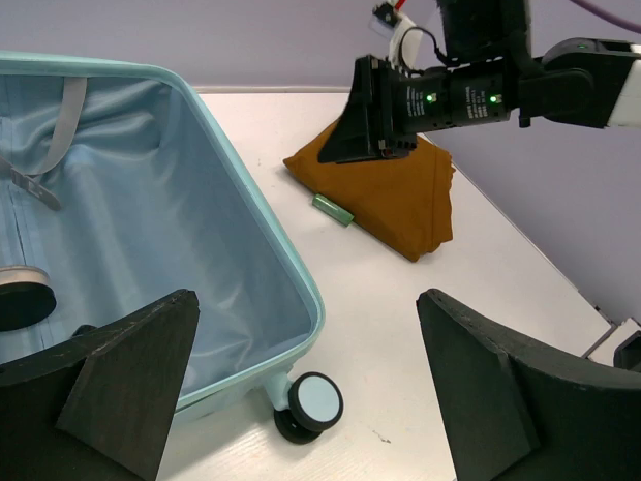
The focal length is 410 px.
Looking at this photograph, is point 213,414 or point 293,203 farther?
point 293,203

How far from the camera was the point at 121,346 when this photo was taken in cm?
9.3

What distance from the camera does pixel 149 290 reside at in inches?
17.13

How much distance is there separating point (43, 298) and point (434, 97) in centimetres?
40.8

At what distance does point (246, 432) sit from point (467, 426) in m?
0.34

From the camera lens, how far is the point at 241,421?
1.292 feet

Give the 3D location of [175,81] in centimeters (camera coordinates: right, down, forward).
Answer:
(-19.1, -20.9, 53.5)

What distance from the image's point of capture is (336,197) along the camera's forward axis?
2.108ft

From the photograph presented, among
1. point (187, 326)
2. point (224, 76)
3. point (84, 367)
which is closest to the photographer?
point (84, 367)

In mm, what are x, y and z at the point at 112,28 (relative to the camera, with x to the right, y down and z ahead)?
(-319, -324, 622)

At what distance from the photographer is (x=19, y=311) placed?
14.23 inches

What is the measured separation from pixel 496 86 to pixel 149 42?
0.57 meters

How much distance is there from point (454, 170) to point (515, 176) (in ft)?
0.42

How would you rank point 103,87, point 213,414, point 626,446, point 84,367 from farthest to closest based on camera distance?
point 103,87 → point 213,414 → point 84,367 → point 626,446

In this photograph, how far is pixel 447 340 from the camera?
4.58 inches

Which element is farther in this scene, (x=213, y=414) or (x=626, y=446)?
(x=213, y=414)

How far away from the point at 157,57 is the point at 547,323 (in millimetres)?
792

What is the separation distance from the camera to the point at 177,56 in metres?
0.71

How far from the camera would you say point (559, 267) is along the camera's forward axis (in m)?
0.82

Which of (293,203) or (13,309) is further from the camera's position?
(293,203)

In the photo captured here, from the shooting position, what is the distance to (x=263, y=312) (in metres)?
0.43

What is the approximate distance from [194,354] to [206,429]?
0.242ft

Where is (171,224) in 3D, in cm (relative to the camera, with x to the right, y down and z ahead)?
(-18.5, -1.9, 50.2)
